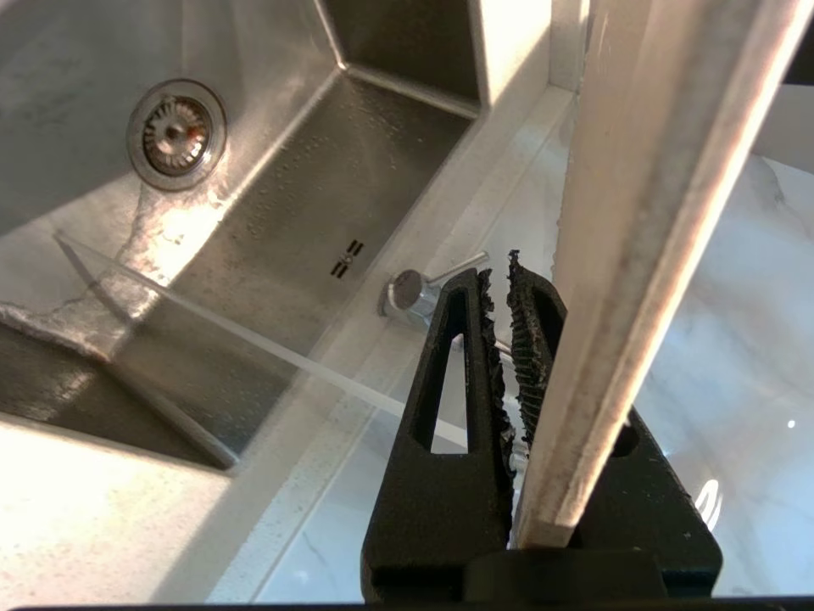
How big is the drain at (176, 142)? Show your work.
Real size ~ 11.2 cm
Edge pixels: (176, 80), (176, 189)
Apparent size = 189 - 80 = 109 px
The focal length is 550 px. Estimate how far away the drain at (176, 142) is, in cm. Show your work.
Depth = focal length * real size / apparent size = 550 * 11.2 / 109 = 56.5 cm
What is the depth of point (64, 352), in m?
0.541
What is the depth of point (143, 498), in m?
0.423
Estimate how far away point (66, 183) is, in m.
0.487
